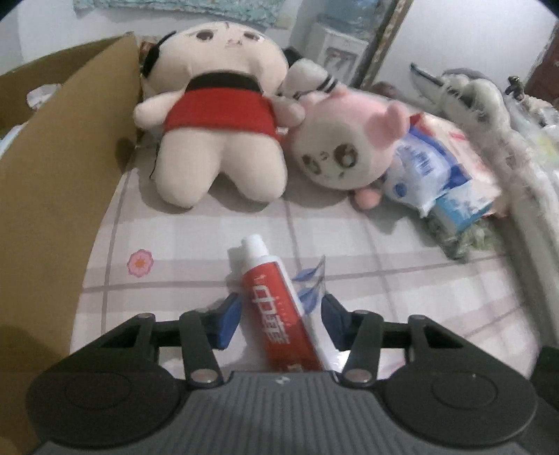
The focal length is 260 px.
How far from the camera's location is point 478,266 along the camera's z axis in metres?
0.240

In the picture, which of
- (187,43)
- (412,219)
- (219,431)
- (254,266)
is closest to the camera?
(219,431)

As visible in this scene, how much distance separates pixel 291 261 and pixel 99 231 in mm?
148

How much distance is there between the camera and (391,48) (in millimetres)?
1305

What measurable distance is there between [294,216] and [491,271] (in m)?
0.255

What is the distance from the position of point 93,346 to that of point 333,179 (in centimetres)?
20.0

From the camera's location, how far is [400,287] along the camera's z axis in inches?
7.74

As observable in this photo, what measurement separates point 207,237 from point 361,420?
0.529 feet

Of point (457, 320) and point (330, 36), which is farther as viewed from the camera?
point (330, 36)

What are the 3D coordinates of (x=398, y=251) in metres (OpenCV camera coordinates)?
(0.104, 0.009, 0.218)

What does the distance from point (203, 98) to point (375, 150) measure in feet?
0.446

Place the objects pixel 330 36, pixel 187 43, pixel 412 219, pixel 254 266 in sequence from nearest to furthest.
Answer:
pixel 254 266
pixel 187 43
pixel 412 219
pixel 330 36

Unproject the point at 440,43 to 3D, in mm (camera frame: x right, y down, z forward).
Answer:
(1160, -1435, 1230)

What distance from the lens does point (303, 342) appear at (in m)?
0.128

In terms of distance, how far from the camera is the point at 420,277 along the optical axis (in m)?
0.209

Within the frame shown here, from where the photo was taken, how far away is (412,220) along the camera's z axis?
24.6cm

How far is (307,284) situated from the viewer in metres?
0.180

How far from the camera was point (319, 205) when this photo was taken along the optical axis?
222 mm

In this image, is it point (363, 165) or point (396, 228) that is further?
point (396, 228)

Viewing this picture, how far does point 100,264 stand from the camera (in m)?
0.152

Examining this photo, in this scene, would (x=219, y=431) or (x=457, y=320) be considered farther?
(x=457, y=320)

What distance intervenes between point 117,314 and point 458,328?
0.271 metres

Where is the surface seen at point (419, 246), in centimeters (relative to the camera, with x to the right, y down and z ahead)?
(13.3, 0.5, 22.9)
